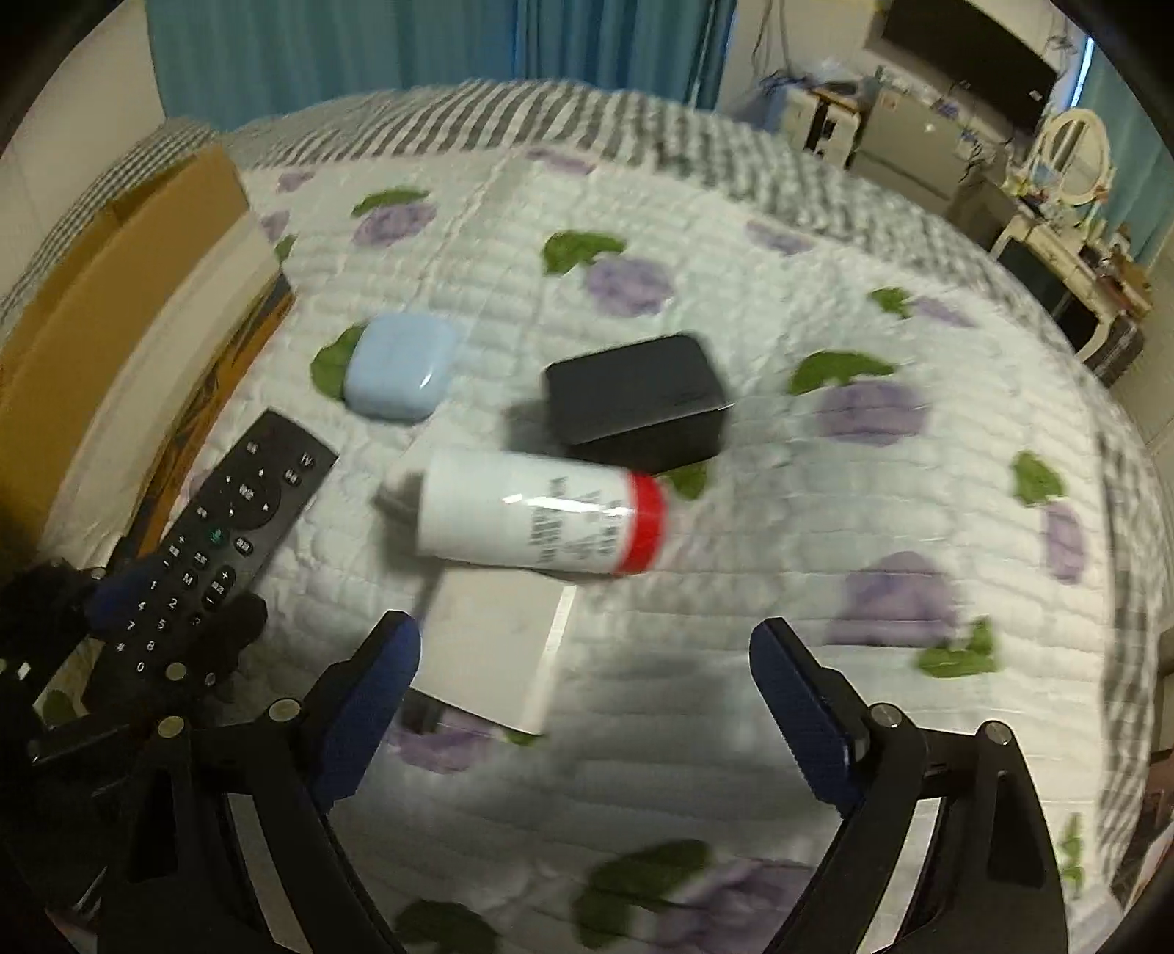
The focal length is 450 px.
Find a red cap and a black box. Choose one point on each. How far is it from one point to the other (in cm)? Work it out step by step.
Red cap: pixel (643, 524), depth ≈ 14.2 cm
Black box: pixel (635, 400), depth ≈ 15.8 cm
Gap in the image plane ≈ 4.3 cm
Depth gap = 15.8 - 14.2 = 1.6 cm
Total distance = √(gap in the image plane² + depth gap²) = √(4.3² + 1.6²) = 4.6 cm
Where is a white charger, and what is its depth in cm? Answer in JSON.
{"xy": [492, 646], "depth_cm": 13.5}
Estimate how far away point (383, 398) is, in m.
0.174
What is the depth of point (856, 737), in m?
0.062
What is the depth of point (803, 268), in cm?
22.3
